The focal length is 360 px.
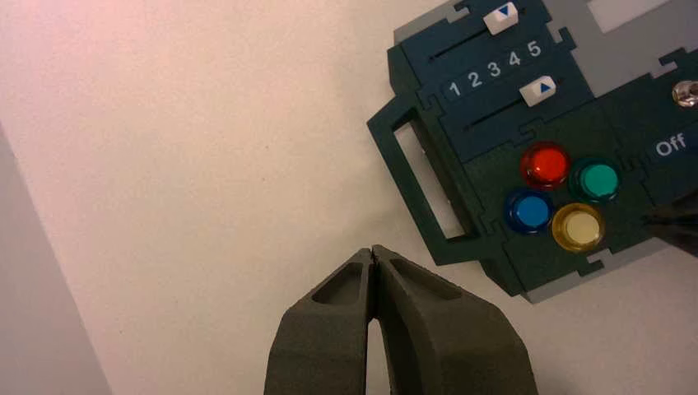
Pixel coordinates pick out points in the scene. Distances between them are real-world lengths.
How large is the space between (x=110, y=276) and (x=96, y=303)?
34mm

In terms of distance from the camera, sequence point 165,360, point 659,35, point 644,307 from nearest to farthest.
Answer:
point 659,35 → point 644,307 → point 165,360

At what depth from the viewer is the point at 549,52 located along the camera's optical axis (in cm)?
24.3

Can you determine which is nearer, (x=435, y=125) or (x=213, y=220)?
(x=435, y=125)

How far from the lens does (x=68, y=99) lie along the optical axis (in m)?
0.373

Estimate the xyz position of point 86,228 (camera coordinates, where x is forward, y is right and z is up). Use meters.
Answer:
(0.373, -0.276, -0.031)

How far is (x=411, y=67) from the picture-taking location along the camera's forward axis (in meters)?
0.256

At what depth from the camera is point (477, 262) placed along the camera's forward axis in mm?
320

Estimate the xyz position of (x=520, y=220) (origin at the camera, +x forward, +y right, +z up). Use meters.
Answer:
(0.237, 0.115, -0.014)

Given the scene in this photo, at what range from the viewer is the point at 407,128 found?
1.008ft

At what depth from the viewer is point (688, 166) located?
232 millimetres

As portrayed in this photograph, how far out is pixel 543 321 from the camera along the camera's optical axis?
323mm

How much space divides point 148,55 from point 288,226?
22.6 cm

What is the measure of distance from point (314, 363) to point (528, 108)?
0.239 metres

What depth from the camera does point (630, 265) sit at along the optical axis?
1.025ft

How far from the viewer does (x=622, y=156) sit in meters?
0.237

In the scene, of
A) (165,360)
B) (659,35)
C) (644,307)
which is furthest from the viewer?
(165,360)

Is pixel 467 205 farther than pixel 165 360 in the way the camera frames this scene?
No

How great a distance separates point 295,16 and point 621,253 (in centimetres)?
32.7

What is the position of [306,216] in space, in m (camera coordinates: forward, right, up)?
(0.342, -0.040, -0.016)

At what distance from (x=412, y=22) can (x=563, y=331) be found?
296 millimetres

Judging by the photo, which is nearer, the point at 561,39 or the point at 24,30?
the point at 561,39

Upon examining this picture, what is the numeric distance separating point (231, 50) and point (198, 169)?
12.1cm
